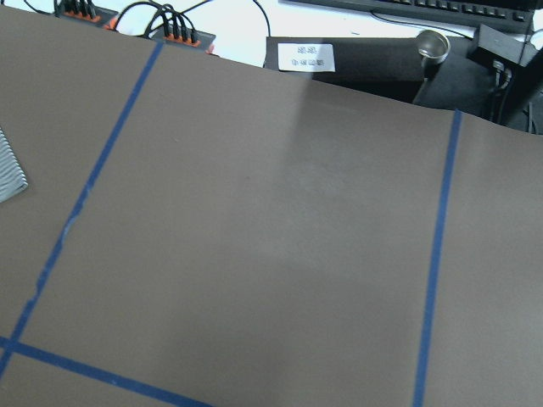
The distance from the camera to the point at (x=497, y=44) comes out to 23.0 in.
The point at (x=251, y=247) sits 17.1 in from the camera.
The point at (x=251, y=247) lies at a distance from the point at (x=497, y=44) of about 19.0 in.
